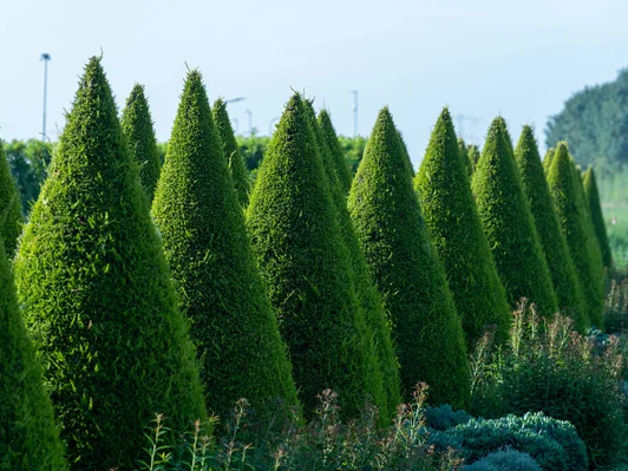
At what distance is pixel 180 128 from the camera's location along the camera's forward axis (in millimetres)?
6757

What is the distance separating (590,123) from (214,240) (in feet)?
251

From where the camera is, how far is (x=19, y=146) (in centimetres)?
1911

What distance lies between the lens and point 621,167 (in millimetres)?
72639

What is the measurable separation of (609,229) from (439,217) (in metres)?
37.1

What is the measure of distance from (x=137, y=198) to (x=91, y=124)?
55 cm

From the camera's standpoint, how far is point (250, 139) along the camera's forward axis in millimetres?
22622

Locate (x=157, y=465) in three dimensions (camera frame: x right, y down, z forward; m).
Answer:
(-0.92, 1.36, 5.05)

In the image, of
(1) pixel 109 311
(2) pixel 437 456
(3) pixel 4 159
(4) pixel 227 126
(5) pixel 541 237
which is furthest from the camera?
(5) pixel 541 237

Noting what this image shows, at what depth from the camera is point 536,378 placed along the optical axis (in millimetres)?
8998

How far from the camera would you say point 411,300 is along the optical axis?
9099mm

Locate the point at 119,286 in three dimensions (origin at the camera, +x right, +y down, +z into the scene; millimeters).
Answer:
(-1175, 307, 5181)

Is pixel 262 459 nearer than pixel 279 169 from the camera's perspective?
Yes

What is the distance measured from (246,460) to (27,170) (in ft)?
48.8

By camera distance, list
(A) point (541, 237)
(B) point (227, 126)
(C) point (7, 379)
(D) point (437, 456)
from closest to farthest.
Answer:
(C) point (7, 379), (D) point (437, 456), (B) point (227, 126), (A) point (541, 237)

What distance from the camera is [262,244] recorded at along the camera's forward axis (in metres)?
7.48

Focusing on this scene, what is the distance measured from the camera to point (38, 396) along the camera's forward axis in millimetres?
4490

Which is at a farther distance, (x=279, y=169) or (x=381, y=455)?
(x=279, y=169)

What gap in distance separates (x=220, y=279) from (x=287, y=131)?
1928 millimetres

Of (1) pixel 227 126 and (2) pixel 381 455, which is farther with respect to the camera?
(1) pixel 227 126

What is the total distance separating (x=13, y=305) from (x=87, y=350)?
2.54 ft

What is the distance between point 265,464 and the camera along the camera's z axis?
497 cm

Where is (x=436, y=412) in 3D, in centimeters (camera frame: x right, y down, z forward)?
(116, 168, 814)
